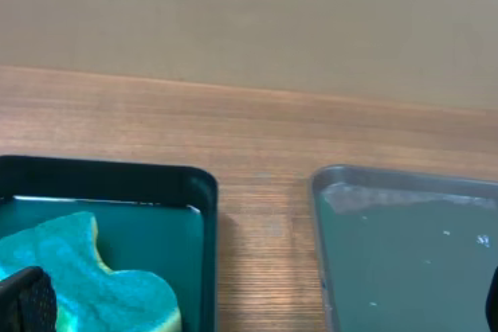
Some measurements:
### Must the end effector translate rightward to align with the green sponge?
no

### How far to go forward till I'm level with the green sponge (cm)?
10.2 centimeters

